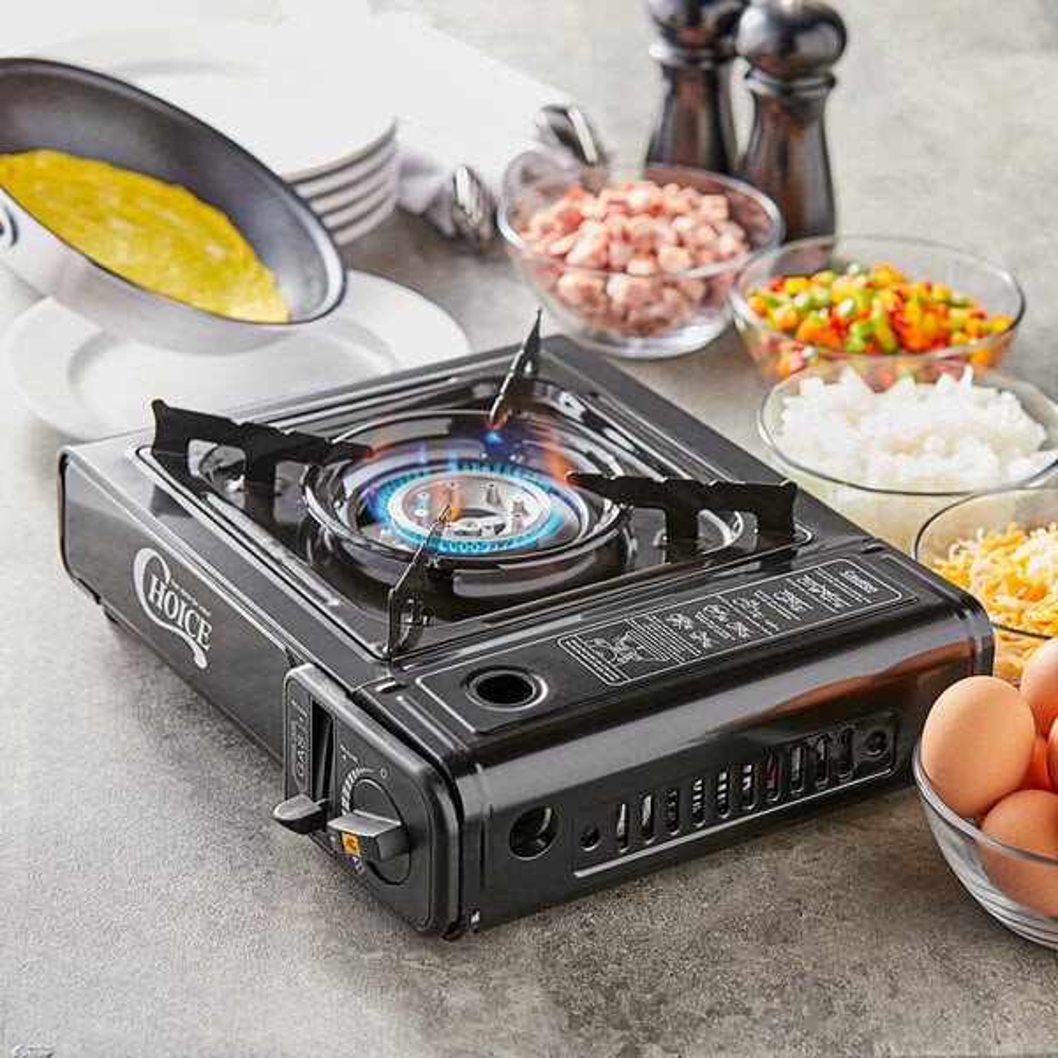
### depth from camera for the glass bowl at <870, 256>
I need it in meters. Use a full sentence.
From the lens, the glass bowl at <870, 256> is about 1.66 m away.

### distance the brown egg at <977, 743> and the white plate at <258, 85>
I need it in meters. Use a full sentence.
The distance separating the brown egg at <977, 743> and the white plate at <258, 85> is roughly 0.79 m.

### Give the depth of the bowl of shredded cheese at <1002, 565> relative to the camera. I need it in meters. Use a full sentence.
Relative to the camera, the bowl of shredded cheese at <1002, 565> sits at a depth of 1.32 m.

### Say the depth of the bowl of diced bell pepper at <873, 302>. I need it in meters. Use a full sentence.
The camera sees the bowl of diced bell pepper at <873, 302> at a depth of 1.56 m.

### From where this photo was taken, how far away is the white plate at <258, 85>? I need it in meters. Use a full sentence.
The distance from the camera to the white plate at <258, 85> is 1.79 m.

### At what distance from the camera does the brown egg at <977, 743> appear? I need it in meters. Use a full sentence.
The estimated depth of the brown egg at <977, 743> from the camera is 1.16 m.

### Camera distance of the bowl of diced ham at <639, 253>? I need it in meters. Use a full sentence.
Seen from the camera, the bowl of diced ham at <639, 253> lies at a depth of 1.60 m.

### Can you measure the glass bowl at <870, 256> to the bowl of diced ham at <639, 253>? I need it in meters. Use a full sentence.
The actual distance between the glass bowl at <870, 256> and the bowl of diced ham at <639, 253> is close to 0.14 m.

